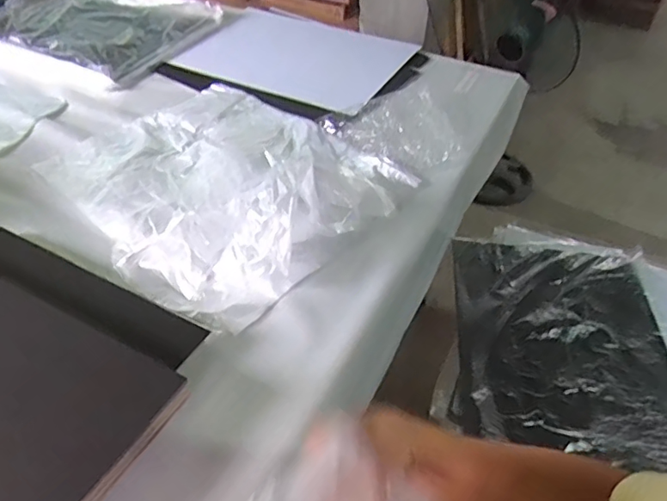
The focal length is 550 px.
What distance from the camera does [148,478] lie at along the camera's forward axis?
51.4cm

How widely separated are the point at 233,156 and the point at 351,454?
0.711 m

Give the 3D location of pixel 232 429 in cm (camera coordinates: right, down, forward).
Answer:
(-10.8, 19.1, 58.1)

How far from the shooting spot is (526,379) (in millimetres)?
913

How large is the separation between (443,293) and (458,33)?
1.496 metres

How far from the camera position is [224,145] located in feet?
3.103

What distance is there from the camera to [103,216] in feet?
2.695

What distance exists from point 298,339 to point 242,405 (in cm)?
11.6

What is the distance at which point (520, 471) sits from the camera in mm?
381

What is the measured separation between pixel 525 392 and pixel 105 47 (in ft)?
3.519

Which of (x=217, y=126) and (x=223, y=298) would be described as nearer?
(x=223, y=298)

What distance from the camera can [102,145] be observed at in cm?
94.3

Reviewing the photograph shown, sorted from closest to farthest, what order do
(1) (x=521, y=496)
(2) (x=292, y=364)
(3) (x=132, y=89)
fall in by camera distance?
(1) (x=521, y=496)
(2) (x=292, y=364)
(3) (x=132, y=89)

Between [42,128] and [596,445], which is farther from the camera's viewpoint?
[42,128]

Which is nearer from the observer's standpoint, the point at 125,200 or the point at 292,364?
the point at 292,364

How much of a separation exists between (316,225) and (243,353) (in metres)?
0.229

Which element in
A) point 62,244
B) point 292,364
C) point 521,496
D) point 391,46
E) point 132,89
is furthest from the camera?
point 391,46

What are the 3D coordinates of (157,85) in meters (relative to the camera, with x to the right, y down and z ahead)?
(-0.359, -0.336, 1.112)

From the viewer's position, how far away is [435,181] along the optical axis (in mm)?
901

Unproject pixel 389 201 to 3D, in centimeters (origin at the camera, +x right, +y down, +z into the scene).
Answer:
(8.9, -7.8, 85.8)

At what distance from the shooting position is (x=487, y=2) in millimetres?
2368

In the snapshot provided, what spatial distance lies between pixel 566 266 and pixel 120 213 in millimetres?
850

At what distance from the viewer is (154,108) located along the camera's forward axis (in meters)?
1.036
